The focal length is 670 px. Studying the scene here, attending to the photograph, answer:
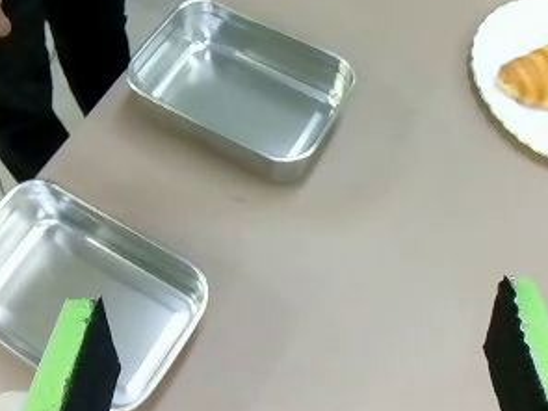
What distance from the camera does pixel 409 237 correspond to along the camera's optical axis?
0.577 meters

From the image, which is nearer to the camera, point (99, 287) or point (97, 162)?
point (99, 287)

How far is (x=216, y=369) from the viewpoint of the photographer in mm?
516

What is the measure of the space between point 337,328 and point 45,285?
24.1 centimetres

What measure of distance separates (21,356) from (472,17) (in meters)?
0.565

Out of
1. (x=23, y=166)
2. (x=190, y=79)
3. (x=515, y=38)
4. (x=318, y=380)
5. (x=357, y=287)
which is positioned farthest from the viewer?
(x=23, y=166)

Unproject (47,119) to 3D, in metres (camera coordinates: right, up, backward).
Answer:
(-0.409, 0.149, -1.162)

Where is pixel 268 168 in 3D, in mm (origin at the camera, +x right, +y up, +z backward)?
(-5, 31, -562)

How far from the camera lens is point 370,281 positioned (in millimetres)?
557

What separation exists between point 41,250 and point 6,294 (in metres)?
0.049

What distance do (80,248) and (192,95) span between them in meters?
0.182

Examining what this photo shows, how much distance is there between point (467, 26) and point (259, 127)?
10.49 inches

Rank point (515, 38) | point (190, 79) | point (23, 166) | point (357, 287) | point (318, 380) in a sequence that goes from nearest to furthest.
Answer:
point (318, 380) < point (357, 287) < point (190, 79) < point (515, 38) < point (23, 166)

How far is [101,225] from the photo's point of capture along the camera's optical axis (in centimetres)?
51.7

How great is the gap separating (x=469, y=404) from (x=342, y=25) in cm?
39.8

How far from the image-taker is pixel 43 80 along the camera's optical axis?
1066 millimetres

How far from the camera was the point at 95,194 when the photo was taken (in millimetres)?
577

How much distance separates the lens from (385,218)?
58.5 cm

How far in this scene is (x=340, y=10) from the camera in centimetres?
69.6

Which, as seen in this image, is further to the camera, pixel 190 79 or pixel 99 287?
pixel 190 79

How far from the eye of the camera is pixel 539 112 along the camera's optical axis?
635 mm

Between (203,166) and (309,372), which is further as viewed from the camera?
(203,166)

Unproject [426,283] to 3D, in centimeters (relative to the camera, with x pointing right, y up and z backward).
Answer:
(12.8, -6.7, -55.9)
